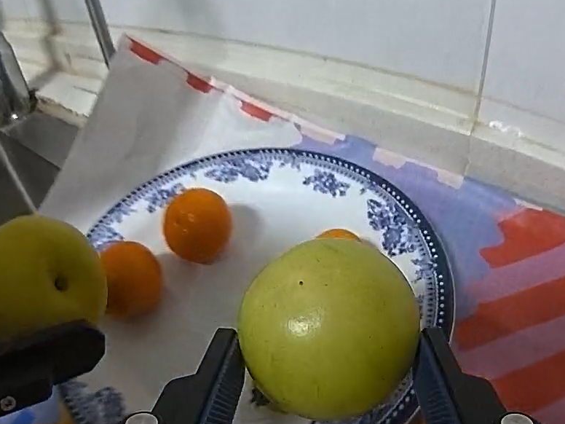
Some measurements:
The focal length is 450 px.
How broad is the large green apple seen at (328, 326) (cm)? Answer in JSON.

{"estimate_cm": 4.5}

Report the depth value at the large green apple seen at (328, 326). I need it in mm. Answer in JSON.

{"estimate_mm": 98}

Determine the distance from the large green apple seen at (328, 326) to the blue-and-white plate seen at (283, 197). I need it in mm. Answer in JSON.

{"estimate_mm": 186}

